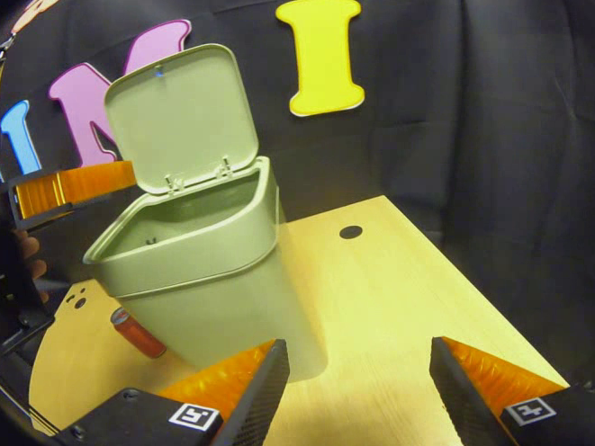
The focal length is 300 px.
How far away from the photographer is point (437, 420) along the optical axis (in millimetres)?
241

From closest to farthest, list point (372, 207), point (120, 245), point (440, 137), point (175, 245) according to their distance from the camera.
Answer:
point (175, 245), point (120, 245), point (440, 137), point (372, 207)

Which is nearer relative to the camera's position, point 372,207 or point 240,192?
point 240,192

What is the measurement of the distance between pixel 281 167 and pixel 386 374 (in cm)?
51.1

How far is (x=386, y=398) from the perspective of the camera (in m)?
0.296

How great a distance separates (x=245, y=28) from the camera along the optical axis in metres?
0.425

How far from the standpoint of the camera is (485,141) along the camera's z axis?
1.761 ft

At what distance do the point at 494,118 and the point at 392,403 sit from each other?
646mm

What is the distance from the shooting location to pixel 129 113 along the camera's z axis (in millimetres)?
316

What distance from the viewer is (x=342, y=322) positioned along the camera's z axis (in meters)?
0.441

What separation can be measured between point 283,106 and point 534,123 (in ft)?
1.690

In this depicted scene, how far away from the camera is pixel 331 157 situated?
646 mm

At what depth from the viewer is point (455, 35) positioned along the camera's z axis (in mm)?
447

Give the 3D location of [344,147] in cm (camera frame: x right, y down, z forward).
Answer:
(10.2, -19.7, 63.1)

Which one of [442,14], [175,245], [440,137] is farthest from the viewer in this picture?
[440,137]

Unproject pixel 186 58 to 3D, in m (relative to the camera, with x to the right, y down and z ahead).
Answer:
(-0.151, -0.228, 0.288)

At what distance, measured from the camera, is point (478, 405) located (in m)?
0.063

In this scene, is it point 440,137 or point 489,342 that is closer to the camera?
point 489,342

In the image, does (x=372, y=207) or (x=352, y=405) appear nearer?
(x=352, y=405)

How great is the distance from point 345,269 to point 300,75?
449 millimetres

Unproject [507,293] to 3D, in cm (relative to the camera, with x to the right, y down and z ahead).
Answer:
(57.2, 23.0, 62.7)

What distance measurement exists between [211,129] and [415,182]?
559 millimetres

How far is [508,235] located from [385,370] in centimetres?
50.5
